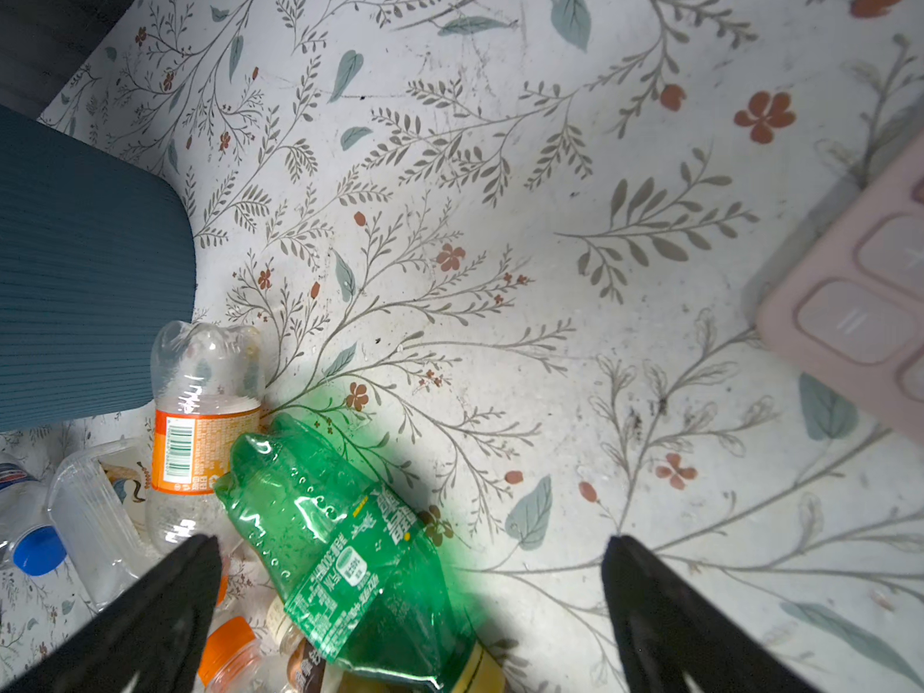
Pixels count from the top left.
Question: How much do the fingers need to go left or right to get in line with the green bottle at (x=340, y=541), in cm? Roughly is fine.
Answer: 3 cm left.

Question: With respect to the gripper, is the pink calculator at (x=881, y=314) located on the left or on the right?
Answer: Right.

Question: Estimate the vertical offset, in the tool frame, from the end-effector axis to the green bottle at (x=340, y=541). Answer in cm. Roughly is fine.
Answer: 8 cm down.

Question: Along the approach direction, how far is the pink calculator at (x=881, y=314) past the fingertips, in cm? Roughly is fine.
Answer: Around 4 cm.

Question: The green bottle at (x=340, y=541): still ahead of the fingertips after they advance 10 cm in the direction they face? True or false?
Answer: False.

